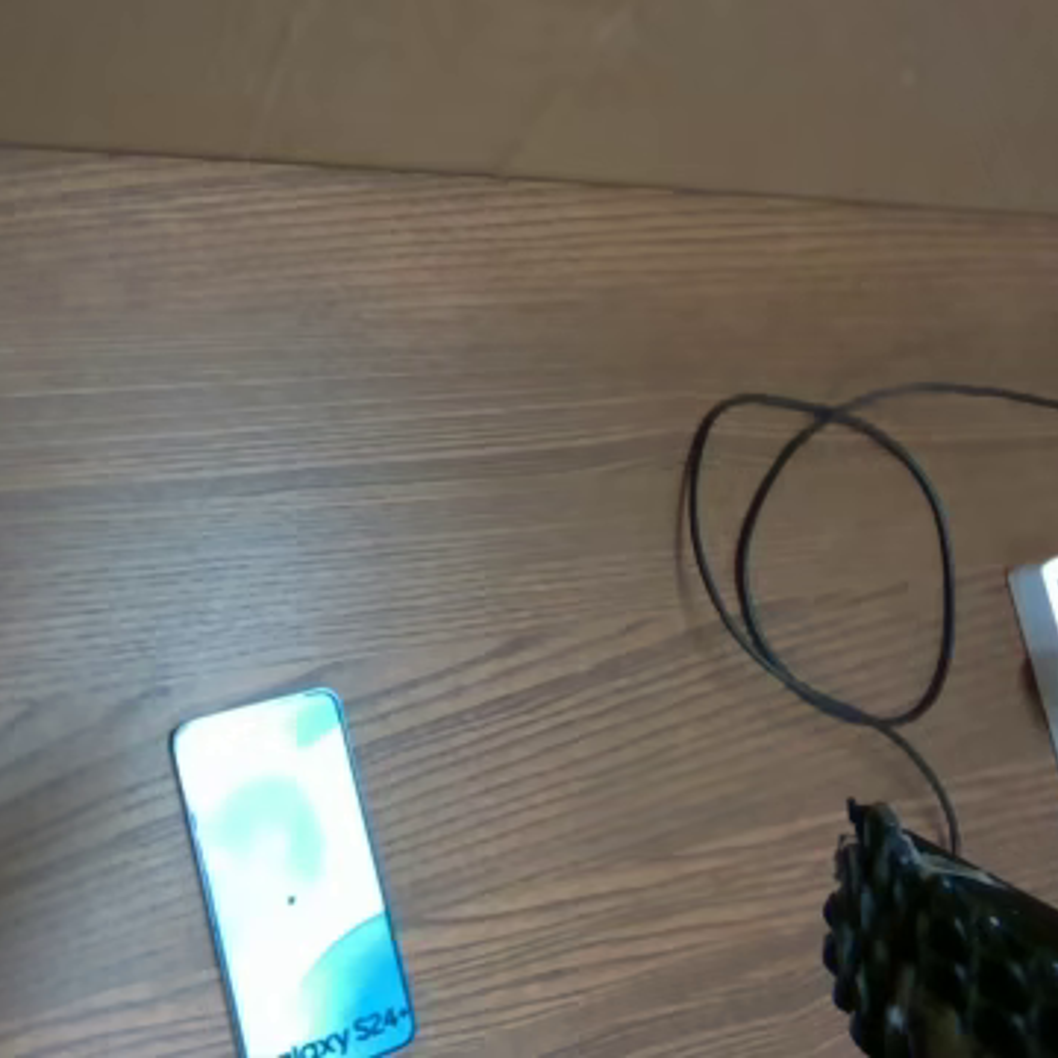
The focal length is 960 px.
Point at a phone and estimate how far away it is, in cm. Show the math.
Position in the image: (263, 753)
Edge pixels: (209, 903), (375, 865)
Size in pixels = √((375 - 209)² + (903 - 865)²) = 170 px
Physical size ≈ 7.3 cm
Distance from the camera = focal length × physical size / size in pixels = 960 × 7.3 / 170 = 41.2 cm
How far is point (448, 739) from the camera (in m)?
0.457
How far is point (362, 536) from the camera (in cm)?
46.3
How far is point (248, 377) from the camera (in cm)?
46.0
